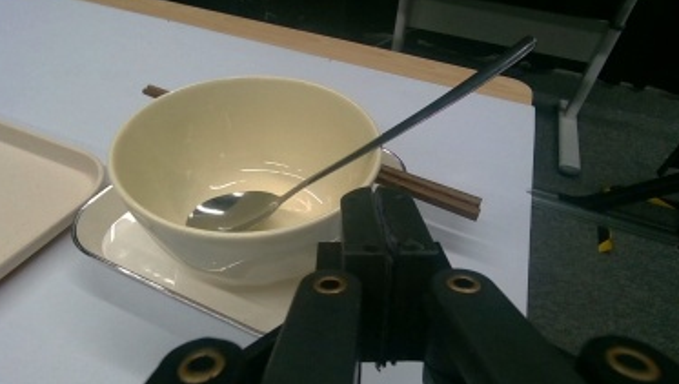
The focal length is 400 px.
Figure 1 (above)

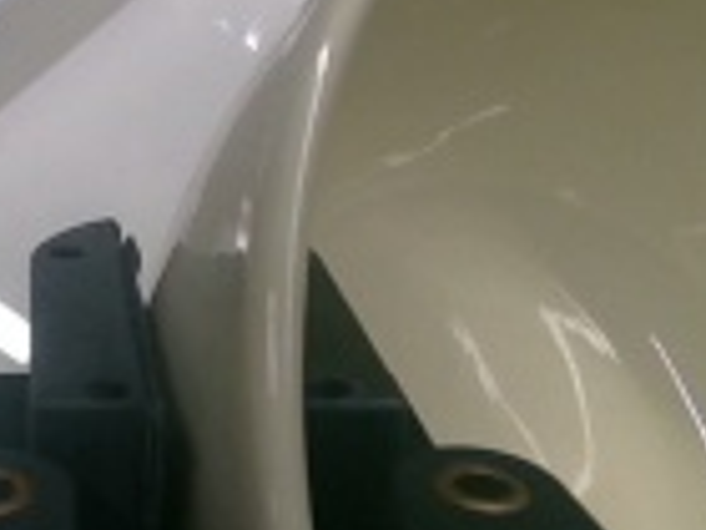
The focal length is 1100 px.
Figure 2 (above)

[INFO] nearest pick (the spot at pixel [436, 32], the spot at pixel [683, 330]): The spot at pixel [436, 32]
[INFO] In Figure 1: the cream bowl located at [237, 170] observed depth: 235 mm
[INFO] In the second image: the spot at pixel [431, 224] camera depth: 173 mm
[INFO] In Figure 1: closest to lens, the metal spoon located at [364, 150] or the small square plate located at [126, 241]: The metal spoon
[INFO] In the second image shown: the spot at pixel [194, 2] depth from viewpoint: 192 mm
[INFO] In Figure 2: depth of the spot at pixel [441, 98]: 163 mm
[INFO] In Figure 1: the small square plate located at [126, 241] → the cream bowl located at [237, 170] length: 72 mm
